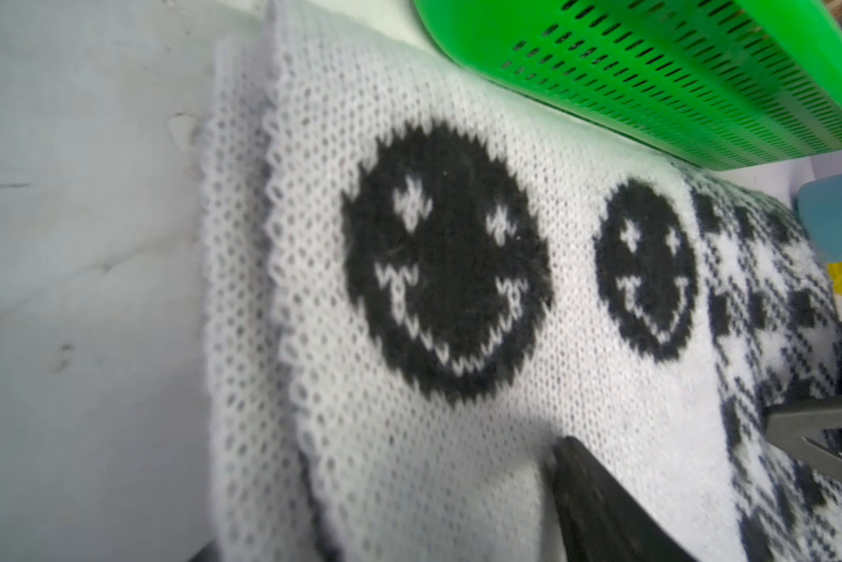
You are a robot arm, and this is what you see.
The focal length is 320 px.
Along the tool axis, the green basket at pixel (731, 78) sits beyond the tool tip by 10 centimetres.
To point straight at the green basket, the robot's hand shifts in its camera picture up.
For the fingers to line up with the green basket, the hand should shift 12 centimetres to the right.
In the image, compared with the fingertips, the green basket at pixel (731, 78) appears higher.
